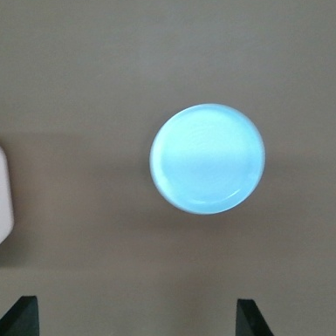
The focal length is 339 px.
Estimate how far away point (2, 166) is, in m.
0.573
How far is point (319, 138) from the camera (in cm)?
55.4
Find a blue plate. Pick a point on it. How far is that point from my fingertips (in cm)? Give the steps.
Where the fingertips would meet: at (140, 306), depth ≈ 16.4 cm
Blue plate: at (207, 158), depth ≈ 57.2 cm
Forward = object depth - fingertip depth = 57.2 - 16.4 = 40.8 cm
Right of the fingertips ≈ 8.6 cm
Down from the fingertips ≈ -10.3 cm
Distance = √(forward² + right² + down²) = √(40.8² + 8.6² + (-10.3)²) = 42.9 cm
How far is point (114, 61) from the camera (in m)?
0.546
